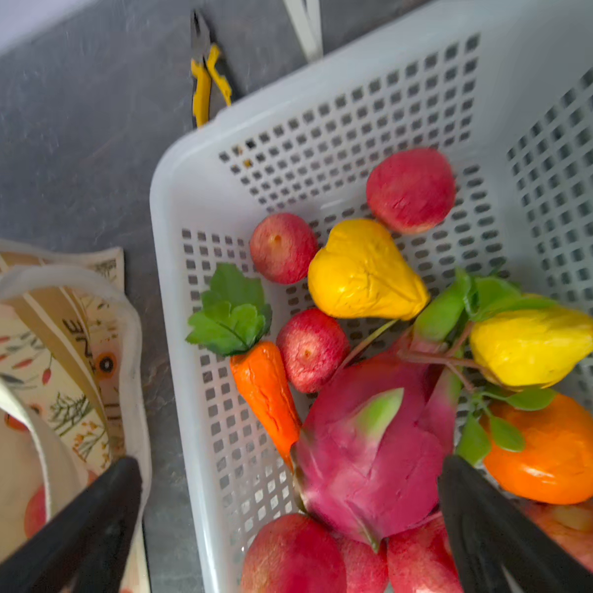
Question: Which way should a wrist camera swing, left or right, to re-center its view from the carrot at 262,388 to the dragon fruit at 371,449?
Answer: right

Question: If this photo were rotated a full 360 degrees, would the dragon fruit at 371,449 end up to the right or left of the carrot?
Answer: right

